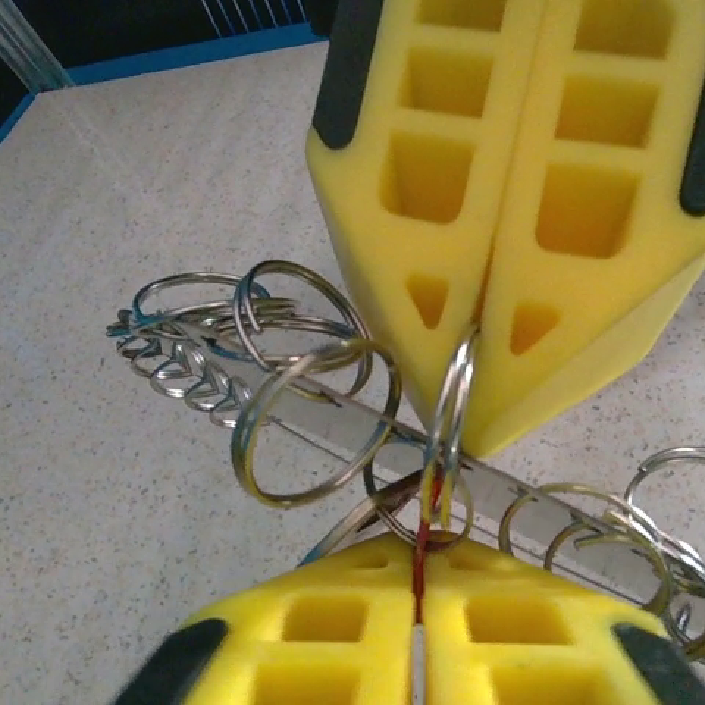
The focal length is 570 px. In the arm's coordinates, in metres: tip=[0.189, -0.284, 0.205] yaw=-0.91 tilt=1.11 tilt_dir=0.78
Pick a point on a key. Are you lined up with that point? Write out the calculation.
Key: pixel (420, 566)
Going straight down, the gripper lands at: (520, 684)
Gap right in the image ≈ 0.004 m
Gap up in the image ≈ -0.006 m (measured in the arm's xy plane; from this camera angle, the point appears above the landing spot)
Image right, in the arm's axes = (cos(yaw), sin(yaw)) = (cos(-0.91), sin(-0.91)) = (0.614, -0.790)
Image up, in the arm's axes = (-sin(yaw), cos(yaw)) = (0.790, 0.614)
Move = gap right * image right + gap up * image up = 0.004 * (0.614, -0.790) + (-0.006) * (0.790, 0.614) = (-0.002, -0.007) m
New position = tip + move = (0.189, -0.284) + (-0.002, -0.007) = (0.187, -0.291) m
Length of the move = sqrt((-0.002)^2 + (-0.007)^2) = 0.007 m
Lined up (within 0.02 m)? 0.007 < 0.02, so yes
